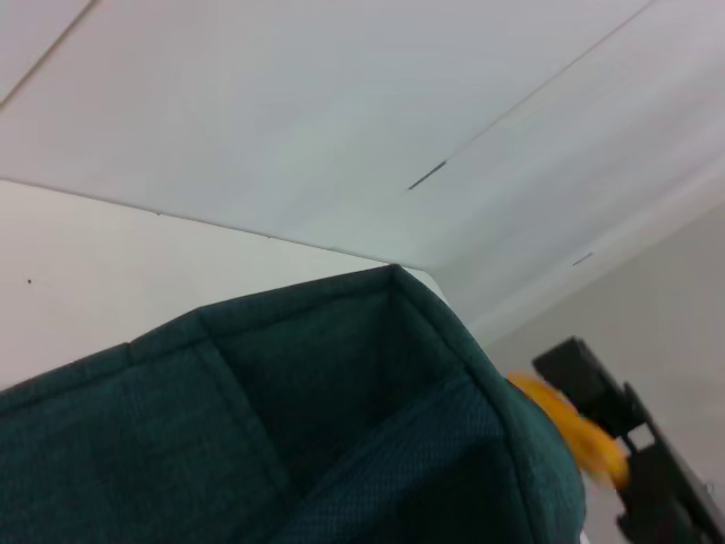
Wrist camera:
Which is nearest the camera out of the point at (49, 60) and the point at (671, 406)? the point at (49, 60)
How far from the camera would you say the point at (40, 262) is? ~37.5 centimeters
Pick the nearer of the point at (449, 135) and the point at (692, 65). the point at (449, 135)
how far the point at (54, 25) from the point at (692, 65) ~59.8 centimeters
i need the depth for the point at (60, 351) ~35.2 centimeters
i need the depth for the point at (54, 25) ~31.3 centimeters
